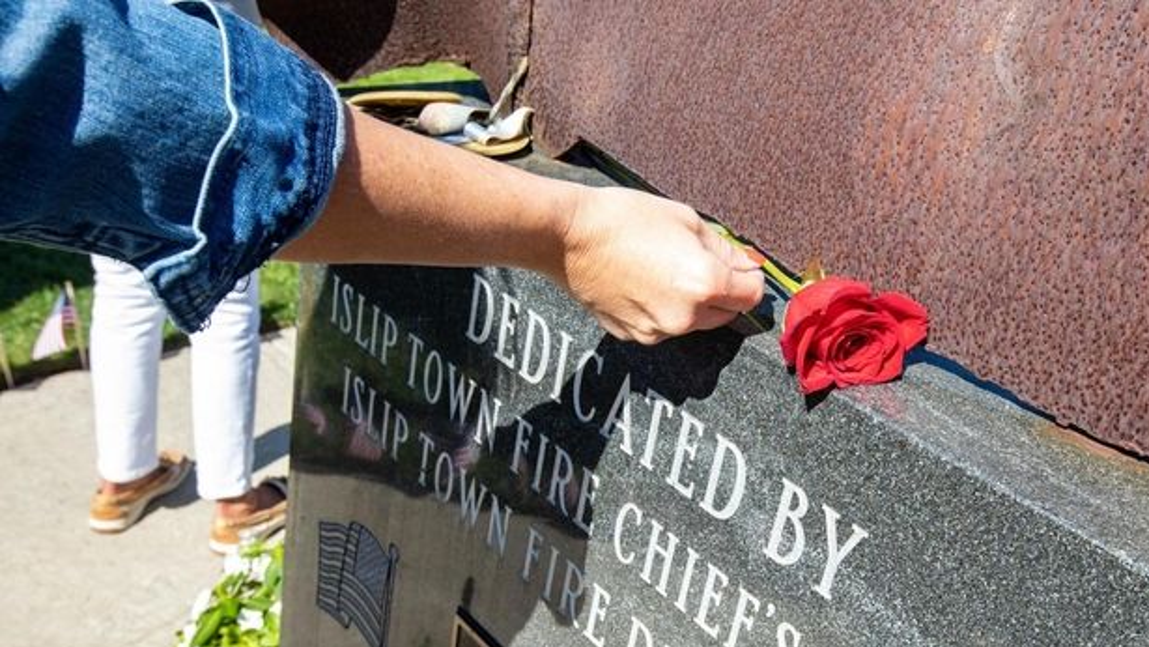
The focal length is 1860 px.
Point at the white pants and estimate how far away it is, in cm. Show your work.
Position in the image: (141, 380)
Edge pixels: (109, 258), (230, 496)
Span in the image = √((230 - 109)² + (496 - 258)²) = 267 px
Physical span ≈ 48.8 cm
Distance from the camera = focal length · physical span / span in the image = 1860 · 48.8 / 267 = 340.0 cm
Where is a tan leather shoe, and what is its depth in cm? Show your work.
Position in the image: (137, 496)
Edge pixels: (90, 528), (191, 460)
Span in the image = √((191 - 90)² + (528 - 460)²) = 122 px
Physical span ≈ 23.6 cm
Distance from the camera = focal length · physical span / span in the image = 1860 · 23.6 / 122 = 359.8 cm
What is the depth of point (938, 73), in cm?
197.1
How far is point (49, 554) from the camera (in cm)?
347.5
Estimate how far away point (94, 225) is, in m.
1.741
